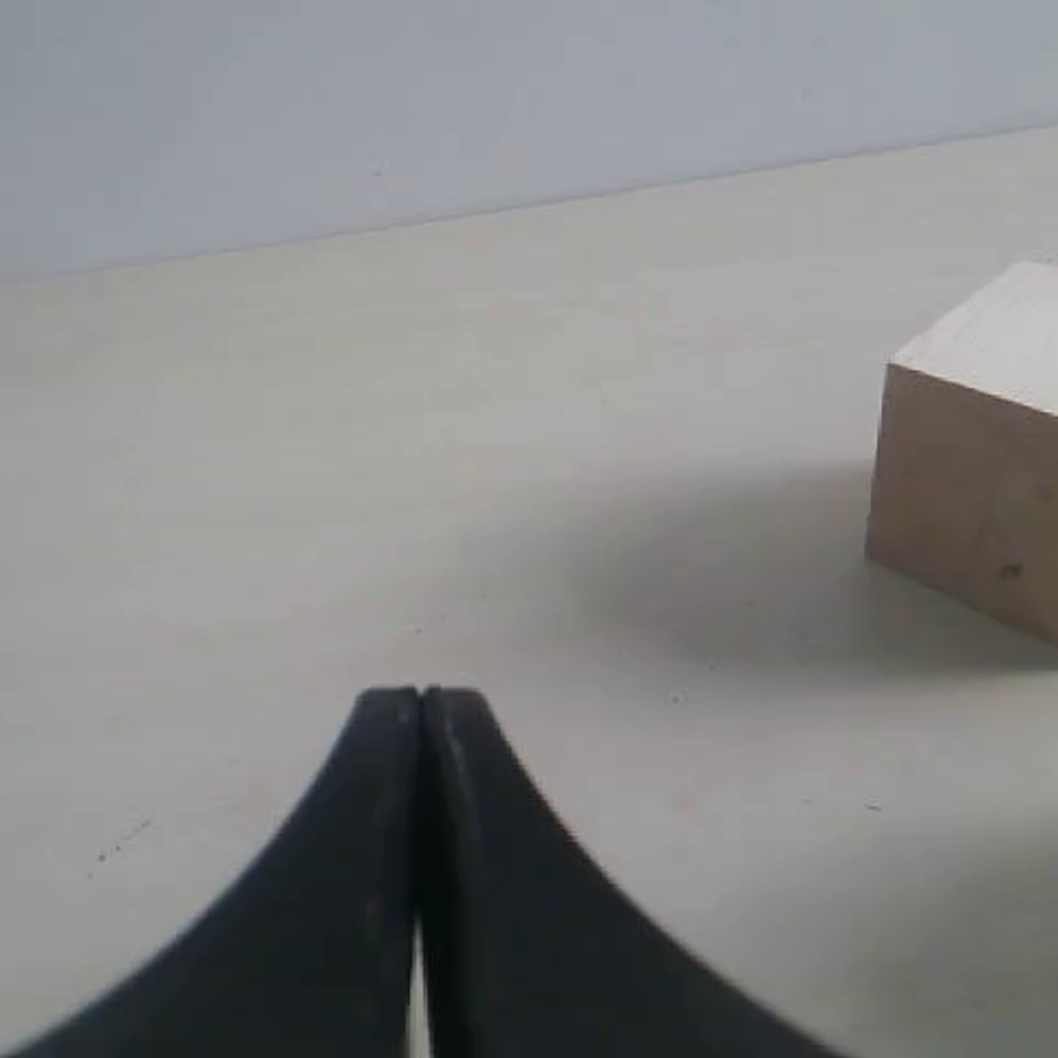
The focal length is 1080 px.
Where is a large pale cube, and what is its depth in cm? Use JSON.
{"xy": [1019, 452], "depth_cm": 31.3}
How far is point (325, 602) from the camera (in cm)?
39.5
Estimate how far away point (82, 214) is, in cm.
65.0
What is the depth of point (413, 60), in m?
0.602
